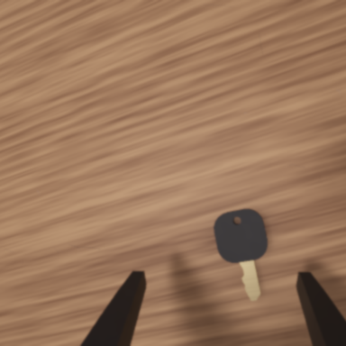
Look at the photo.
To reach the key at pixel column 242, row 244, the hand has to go right.
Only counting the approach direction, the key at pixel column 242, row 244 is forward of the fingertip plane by 0.020 meters.
